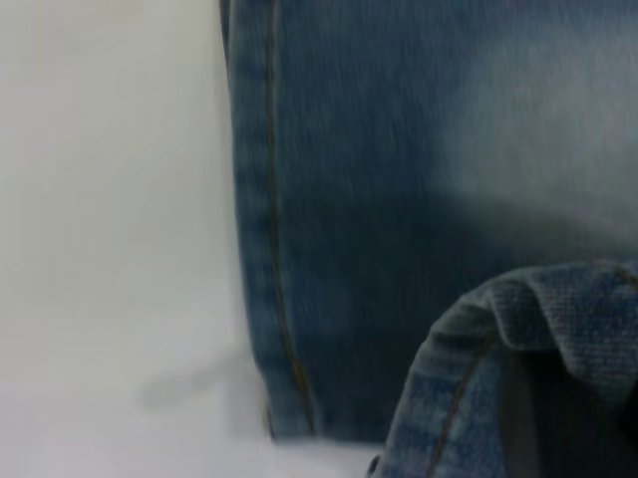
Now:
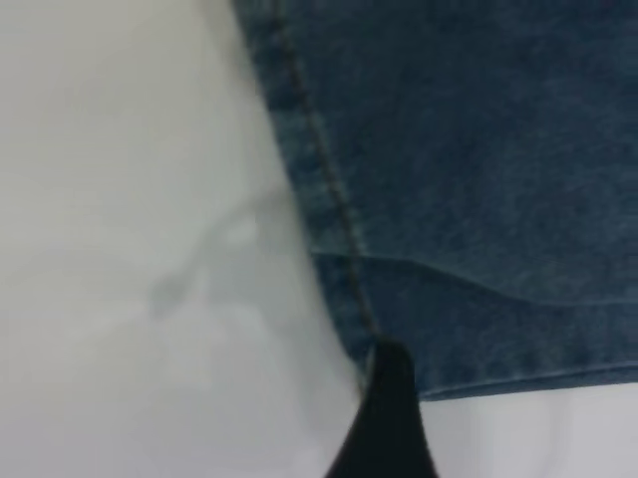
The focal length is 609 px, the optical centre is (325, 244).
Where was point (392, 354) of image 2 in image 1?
on the gripper
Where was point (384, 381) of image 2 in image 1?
on the gripper
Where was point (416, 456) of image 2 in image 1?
on the gripper
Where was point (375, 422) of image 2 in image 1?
on the gripper
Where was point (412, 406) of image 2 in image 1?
on the gripper
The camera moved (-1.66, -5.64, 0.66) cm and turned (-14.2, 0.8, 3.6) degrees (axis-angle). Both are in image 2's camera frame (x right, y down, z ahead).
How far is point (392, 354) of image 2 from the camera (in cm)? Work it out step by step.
Same point in image 1: it moves with the camera, so can't triangulate
Depth by eye ≈ 12.1 cm
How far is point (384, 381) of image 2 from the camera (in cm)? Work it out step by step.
Same point in image 1: it moves with the camera, so can't triangulate
Depth by eye ≈ 10.7 cm
